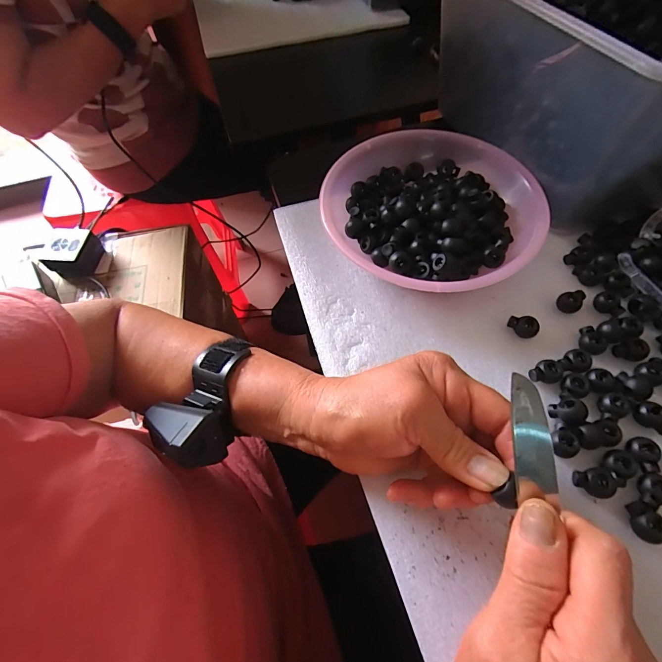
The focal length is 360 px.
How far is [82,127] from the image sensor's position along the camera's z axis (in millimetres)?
619

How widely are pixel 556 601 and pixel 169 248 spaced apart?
0.726 m

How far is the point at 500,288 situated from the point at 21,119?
2.180 feet

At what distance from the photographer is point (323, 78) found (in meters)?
0.635

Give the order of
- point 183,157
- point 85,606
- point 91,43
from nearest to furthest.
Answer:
point 85,606 → point 91,43 → point 183,157

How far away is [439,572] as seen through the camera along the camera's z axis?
21.3 cm

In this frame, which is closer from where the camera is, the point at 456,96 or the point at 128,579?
the point at 128,579

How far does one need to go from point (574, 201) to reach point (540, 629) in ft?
1.010

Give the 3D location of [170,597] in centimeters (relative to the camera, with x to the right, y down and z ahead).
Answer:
(-8.7, 14.4, 19.2)

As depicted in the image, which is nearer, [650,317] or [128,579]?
[128,579]

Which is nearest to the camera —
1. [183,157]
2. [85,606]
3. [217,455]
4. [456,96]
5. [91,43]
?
[85,606]

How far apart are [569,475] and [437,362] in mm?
129

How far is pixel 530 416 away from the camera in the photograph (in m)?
0.164

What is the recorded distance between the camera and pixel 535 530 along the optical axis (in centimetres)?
15.8

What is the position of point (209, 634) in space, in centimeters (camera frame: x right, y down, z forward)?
(-6.9, 17.2, 20.1)

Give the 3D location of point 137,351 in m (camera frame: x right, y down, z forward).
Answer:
(-0.154, 0.016, 0.282)

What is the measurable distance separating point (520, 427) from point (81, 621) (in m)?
0.219

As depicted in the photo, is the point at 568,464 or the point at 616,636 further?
the point at 568,464

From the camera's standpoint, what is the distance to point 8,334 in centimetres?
21.7

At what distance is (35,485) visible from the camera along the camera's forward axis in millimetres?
174

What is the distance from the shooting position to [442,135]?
35.3cm

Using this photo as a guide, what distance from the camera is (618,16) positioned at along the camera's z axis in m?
0.281

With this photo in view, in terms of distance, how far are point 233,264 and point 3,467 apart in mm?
1212
